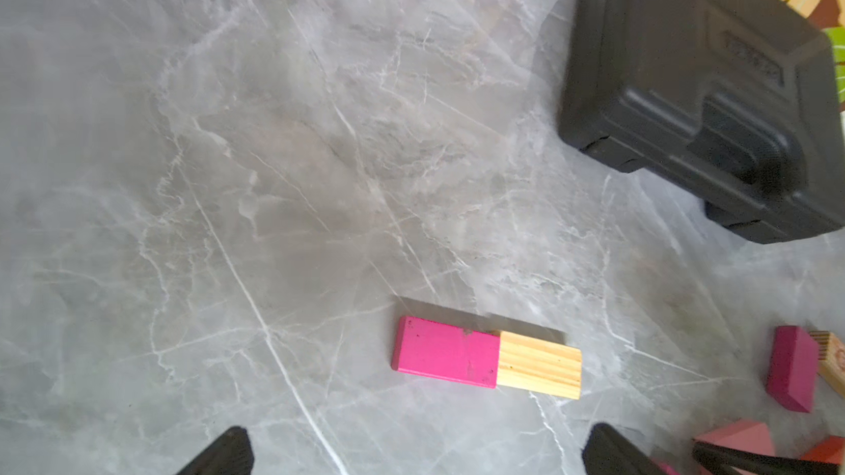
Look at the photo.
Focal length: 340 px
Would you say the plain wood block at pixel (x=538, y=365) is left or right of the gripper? Right.
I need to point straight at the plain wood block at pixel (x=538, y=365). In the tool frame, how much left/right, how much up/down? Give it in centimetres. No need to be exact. Right: 7 cm / down: 6 cm.
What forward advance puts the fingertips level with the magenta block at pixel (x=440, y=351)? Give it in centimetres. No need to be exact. About 9 cm.
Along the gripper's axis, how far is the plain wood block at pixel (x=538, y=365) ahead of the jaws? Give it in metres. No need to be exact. About 0.10 m.
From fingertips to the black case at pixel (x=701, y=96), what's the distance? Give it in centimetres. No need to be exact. About 28 cm.
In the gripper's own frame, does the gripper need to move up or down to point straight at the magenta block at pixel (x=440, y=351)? Down.
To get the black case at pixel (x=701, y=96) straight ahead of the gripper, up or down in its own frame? Up.
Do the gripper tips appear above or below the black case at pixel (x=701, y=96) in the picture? Below.
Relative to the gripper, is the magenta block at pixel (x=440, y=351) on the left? No.
